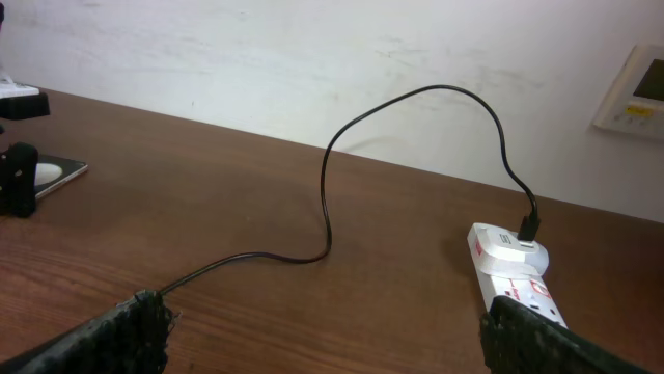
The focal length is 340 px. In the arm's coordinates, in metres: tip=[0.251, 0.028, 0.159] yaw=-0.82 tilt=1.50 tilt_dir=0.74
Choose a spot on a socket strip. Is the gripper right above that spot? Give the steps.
Socket strip: at (530, 295)
Where the gripper would land: below the image
Offset right in the image ≈ 0.221 m
Offset up in the image ≈ 0.171 m
Image right, in the arm's axes = (cos(yaw), sin(yaw)) = (cos(-0.82), sin(-0.82)) = (0.682, -0.731)
Image up, in the arm's axes = (-sin(yaw), cos(yaw)) = (0.731, 0.682)
Move = offset right × image right + offset up × image up = 0.221 × (0.682, -0.731) + 0.171 × (0.731, 0.682) = (0.276, -0.045) m
Goal = tip + move = (0.251, 0.028) + (0.276, -0.045) = (0.527, -0.017) m
Length of the move = √(0.276² + (-0.045)²) = 0.280 m
Lined up (within 0.02 m)? 0.280 ≥ 0.02, so no
